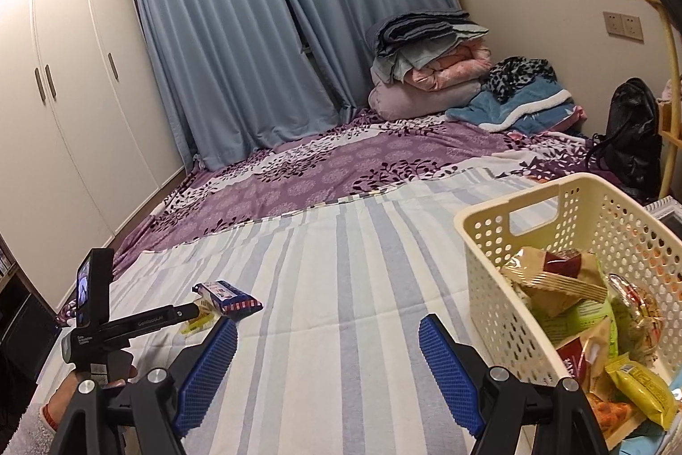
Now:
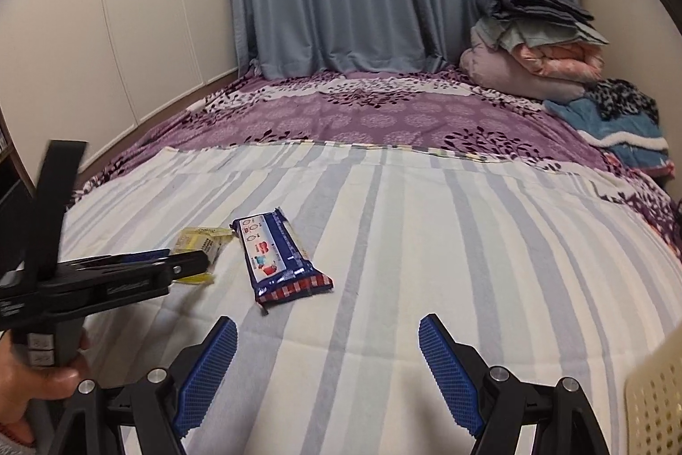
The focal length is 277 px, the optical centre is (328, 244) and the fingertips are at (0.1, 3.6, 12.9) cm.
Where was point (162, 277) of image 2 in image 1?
[170, 312]
